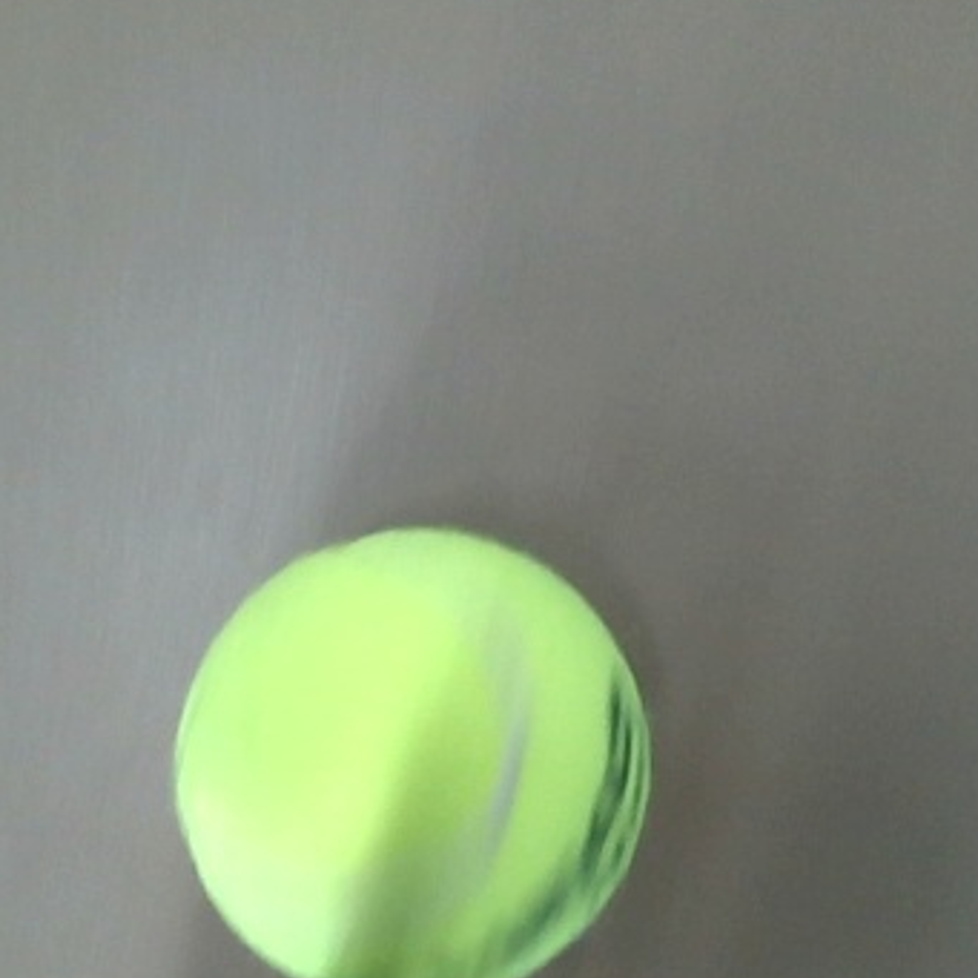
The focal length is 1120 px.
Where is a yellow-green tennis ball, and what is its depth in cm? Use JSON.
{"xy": [417, 732], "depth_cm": 14.6}
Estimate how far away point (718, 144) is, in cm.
16.8
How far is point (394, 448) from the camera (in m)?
0.17
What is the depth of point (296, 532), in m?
0.17
